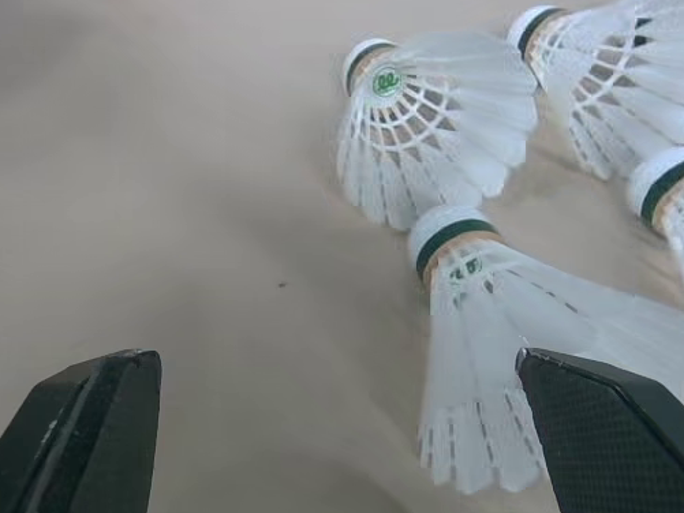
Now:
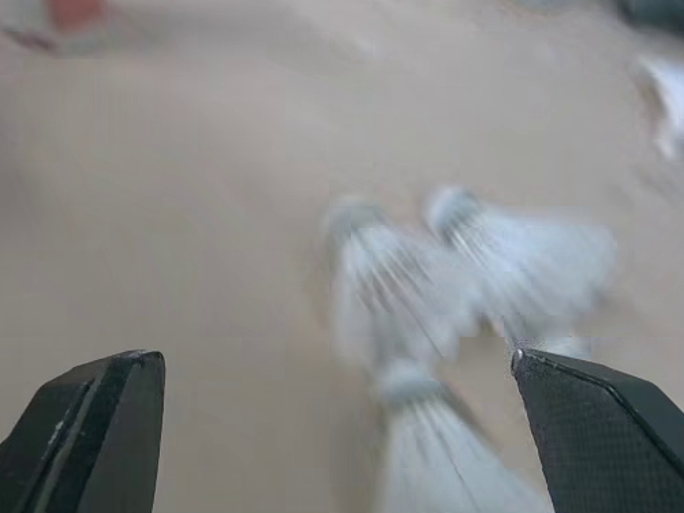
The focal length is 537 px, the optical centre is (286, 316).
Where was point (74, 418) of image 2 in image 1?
on the gripper
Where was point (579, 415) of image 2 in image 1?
on the gripper
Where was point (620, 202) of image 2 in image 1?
out of view
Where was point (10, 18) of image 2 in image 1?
out of view
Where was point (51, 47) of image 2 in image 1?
out of view
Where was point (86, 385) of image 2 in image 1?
on the gripper
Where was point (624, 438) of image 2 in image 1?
on the gripper
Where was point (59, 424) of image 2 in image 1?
on the gripper
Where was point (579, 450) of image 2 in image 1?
on the gripper
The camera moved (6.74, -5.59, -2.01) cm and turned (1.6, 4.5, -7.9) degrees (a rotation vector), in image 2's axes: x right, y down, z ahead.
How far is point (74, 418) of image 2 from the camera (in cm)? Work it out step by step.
Same point in image 1: it moves with the camera, so can't triangulate
Depth ≈ 6.8 cm
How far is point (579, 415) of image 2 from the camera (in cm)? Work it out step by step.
Same point in image 1: it moves with the camera, so can't triangulate
Depth ≈ 8.2 cm
